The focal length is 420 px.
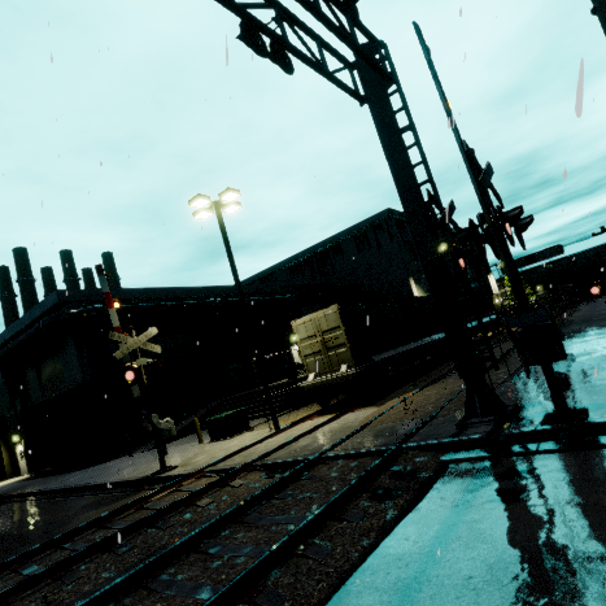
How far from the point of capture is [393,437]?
9425 mm

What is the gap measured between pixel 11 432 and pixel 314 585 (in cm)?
3836

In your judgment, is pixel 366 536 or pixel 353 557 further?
pixel 366 536

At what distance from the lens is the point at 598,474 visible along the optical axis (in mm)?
5334

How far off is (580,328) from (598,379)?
16.8m

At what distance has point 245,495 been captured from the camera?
366 inches

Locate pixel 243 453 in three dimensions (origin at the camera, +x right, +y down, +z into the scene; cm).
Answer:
(-191, 487, 1327)

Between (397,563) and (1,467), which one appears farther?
(1,467)

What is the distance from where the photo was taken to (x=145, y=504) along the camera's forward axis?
1037 centimetres

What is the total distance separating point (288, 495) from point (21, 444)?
111ft

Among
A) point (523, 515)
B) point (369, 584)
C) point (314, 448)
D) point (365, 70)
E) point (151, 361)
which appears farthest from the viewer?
point (151, 361)

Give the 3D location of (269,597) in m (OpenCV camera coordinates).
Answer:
(-0.36, 3.20, 4.44)

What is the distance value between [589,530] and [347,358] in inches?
492

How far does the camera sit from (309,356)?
701 inches

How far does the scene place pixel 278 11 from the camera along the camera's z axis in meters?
7.81

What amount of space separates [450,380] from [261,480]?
8780 millimetres

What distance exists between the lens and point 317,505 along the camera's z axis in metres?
6.93

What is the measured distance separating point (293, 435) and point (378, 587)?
9845 millimetres

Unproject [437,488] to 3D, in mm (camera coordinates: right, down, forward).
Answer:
(2115, 2918, 6431)

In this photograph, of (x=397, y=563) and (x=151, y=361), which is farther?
(x=151, y=361)

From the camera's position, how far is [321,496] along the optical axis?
7324 millimetres

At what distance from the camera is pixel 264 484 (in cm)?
963

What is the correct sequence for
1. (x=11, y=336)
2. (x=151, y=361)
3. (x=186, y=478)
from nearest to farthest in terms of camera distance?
(x=186, y=478)
(x=151, y=361)
(x=11, y=336)
